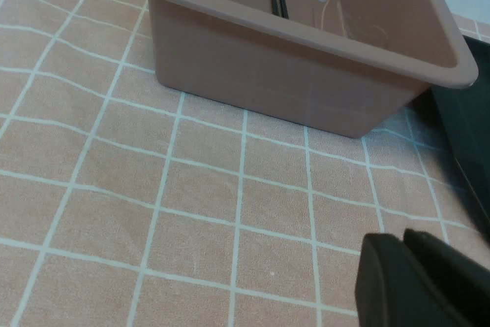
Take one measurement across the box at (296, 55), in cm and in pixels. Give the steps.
Actual span ≈ 20.3 cm
Endpoints: (154, 55), (472, 55)
Apparent span = 472 - 154 = 318 px
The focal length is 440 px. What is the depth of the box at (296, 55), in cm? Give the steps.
Distance from the camera = focal length · actual span / apparent span = 440 · 20.3 / 318 = 28.1 cm
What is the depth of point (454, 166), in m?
0.352
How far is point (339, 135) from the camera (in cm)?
33.6
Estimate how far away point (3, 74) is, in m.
0.278
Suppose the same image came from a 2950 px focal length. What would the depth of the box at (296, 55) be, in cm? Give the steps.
Distance from the camera = focal length · actual span / apparent span = 2950 · 20.3 / 318 = 188.3 cm
